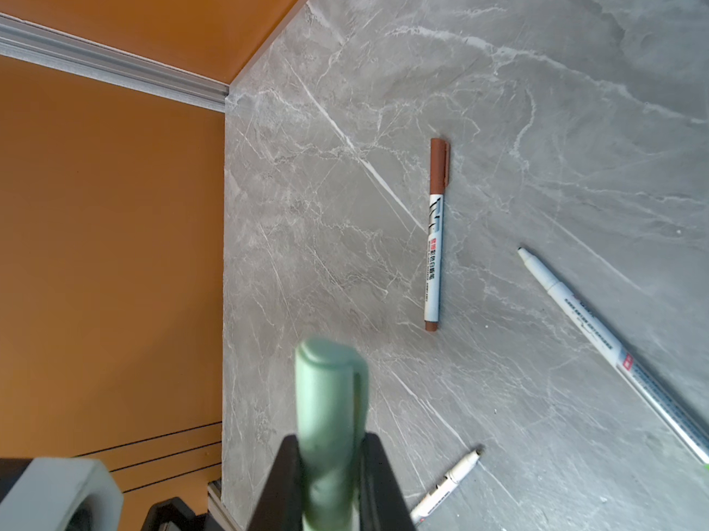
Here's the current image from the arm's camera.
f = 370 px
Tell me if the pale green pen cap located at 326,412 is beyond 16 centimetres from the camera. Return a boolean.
False

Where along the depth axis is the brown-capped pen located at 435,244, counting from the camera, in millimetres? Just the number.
288

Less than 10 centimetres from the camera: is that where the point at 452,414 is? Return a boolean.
False

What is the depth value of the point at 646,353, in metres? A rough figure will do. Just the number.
0.20

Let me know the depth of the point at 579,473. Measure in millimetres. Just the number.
221

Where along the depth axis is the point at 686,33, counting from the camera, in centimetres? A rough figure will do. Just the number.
18

